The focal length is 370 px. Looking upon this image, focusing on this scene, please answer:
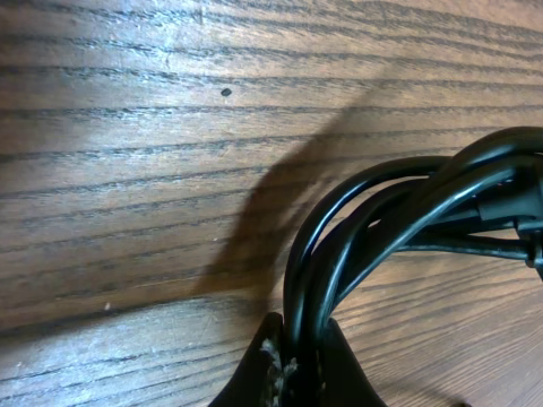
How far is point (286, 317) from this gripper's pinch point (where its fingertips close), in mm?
13

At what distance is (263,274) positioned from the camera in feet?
0.36

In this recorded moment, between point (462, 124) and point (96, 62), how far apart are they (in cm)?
12.6

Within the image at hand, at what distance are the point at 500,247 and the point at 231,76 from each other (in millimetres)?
81

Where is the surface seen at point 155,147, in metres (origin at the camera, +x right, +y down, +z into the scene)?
(-0.025, -0.012, 0.083)

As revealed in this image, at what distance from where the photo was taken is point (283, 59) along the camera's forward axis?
9.2 cm

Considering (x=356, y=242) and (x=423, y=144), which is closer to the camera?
(x=356, y=242)

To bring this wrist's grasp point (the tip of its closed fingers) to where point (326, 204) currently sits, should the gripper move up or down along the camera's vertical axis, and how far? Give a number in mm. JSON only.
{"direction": "up", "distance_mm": 34}

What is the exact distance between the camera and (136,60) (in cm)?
7.6

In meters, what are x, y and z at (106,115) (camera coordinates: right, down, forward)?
(-0.033, -0.018, 0.077)

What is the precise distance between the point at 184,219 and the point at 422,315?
12.7 cm

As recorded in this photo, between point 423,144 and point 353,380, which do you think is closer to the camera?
point 353,380

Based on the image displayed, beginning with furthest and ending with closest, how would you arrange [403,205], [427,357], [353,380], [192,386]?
[427,357] > [192,386] > [403,205] > [353,380]

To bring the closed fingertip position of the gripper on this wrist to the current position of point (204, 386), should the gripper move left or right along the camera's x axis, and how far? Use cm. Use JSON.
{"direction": "left", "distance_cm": 2.9}

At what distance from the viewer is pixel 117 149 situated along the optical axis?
0.08 m

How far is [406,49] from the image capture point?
0.11m

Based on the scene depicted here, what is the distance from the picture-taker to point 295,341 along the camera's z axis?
0.275 feet

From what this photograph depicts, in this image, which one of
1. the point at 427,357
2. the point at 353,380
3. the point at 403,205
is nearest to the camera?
the point at 353,380

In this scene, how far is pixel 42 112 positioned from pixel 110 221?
2.5cm

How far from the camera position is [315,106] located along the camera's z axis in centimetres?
10.1

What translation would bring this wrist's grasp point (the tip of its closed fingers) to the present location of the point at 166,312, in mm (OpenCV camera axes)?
(-35, -6, 3)

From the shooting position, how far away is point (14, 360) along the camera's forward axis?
0.08 metres

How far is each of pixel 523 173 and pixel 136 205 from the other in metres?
0.09

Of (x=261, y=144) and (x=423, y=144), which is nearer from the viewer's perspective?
(x=261, y=144)

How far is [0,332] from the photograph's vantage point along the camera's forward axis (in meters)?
0.08

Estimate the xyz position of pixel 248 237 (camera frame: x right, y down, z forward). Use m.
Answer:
(-0.006, 0.010, 0.103)
